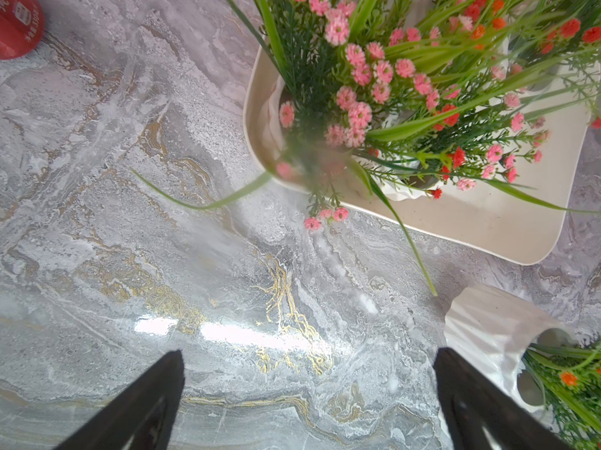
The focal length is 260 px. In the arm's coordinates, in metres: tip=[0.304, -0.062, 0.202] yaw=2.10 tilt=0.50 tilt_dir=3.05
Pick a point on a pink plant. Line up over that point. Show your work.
Pink plant: pixel (286, 108)
Going straight down, the gripper lands at: (256, 253)
Error right in the picture ≈ 0.002 m
Error up in the picture ≈ 0.098 m
Picture right, in the arm's axes = (cos(yaw), sin(yaw)) = (cos(2.10), sin(2.10)) = (-0.505, 0.863)
Picture up, in the arm's axes = (-sin(yaw), cos(yaw)) = (-0.863, -0.505)
Move = error right * picture right + error up * picture up = 0.002 * (-0.505, 0.863) + 0.098 * (-0.863, -0.505) = (-0.086, -0.048) m
New position = tip + move = (0.304, -0.062) + (-0.086, -0.048) = (0.218, -0.110) m
Length of the move = sqrt((-0.086)^2 + (-0.048)^2) = 0.098 m
Lined up before moving (within 0.02 m)? 0.098 >= 0.02, so no
